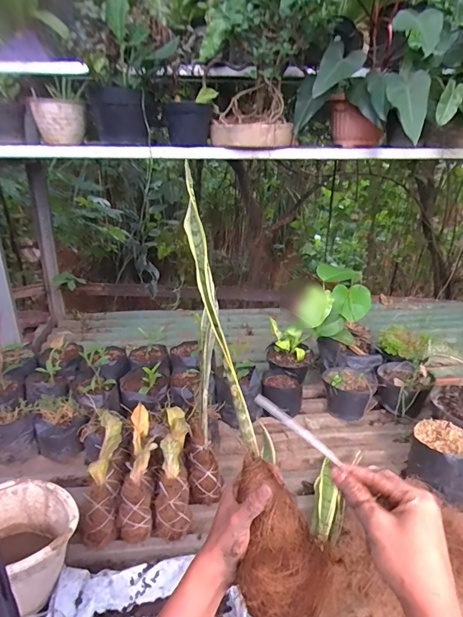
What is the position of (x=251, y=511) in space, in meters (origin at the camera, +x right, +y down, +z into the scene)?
(0.021, 0.209, 0.414)

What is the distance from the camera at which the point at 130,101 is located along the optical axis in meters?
1.204

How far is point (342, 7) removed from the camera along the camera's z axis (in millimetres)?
1300

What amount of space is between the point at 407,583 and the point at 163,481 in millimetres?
696

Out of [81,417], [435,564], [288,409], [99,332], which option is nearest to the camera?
[435,564]

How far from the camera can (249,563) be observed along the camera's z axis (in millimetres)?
417

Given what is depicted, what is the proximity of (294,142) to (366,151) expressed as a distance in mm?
249

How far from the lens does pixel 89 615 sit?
2.299ft

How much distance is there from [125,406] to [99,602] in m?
0.525

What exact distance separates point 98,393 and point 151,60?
993mm

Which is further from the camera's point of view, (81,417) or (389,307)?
(389,307)

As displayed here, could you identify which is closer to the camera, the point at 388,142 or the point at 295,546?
the point at 295,546

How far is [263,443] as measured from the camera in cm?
118.8

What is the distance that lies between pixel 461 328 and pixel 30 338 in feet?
6.331

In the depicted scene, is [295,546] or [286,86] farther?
[286,86]

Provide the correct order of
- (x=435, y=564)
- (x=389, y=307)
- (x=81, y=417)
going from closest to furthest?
1. (x=435, y=564)
2. (x=81, y=417)
3. (x=389, y=307)

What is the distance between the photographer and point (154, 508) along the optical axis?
2.952ft

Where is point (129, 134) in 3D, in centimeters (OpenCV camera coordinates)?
(-32.2, -55.1, 127.3)

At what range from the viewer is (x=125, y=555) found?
86.0 cm

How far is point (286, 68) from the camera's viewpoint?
1.324 meters

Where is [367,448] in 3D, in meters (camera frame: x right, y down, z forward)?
(0.394, 0.407, 1.165)

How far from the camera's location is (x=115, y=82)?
3.992 ft

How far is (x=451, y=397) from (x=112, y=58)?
4.740 ft
